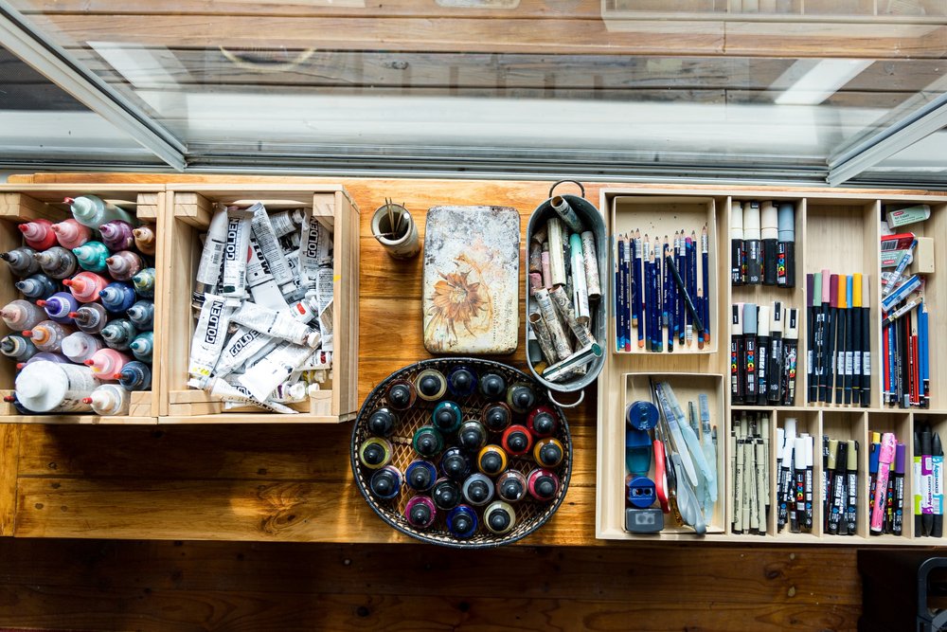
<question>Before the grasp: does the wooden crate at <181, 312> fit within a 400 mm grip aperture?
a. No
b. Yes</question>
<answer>b</answer>
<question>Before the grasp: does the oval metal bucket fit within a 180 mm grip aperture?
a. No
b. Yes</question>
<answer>b</answer>
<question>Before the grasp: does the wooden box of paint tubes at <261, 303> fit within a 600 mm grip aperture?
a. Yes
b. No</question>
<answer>a</answer>
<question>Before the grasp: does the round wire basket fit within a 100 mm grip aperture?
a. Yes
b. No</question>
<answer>b</answer>
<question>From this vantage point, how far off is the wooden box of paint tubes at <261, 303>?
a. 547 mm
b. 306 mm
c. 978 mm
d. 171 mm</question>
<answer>c</answer>
